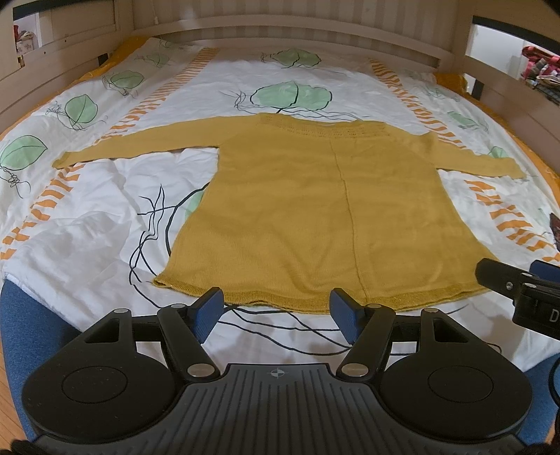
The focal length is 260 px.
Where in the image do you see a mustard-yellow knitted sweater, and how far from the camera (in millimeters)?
[315, 210], 337 millimeters

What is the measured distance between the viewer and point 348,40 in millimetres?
1089

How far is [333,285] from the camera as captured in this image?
259 millimetres

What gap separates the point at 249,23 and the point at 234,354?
1470 millimetres

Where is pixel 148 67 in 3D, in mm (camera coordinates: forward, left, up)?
(821, 529, 689)

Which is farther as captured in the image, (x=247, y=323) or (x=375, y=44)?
(x=375, y=44)

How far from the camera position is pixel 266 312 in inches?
9.19

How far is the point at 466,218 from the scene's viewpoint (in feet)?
1.084

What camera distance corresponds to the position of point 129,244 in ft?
0.928

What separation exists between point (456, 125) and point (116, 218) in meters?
0.947

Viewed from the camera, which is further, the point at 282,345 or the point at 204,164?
the point at 204,164

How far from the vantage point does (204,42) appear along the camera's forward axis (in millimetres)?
1092

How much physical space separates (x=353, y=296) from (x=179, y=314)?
195 millimetres

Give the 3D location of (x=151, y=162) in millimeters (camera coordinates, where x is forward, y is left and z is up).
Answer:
(416, 223, 127)

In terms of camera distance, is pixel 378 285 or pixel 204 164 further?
pixel 204 164

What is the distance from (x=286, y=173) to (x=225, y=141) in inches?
6.09

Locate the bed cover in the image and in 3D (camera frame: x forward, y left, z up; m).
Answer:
(105, 210), at (0.315, 0.246, 0.033)

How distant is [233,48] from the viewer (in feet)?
3.592

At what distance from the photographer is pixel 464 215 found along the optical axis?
335 millimetres
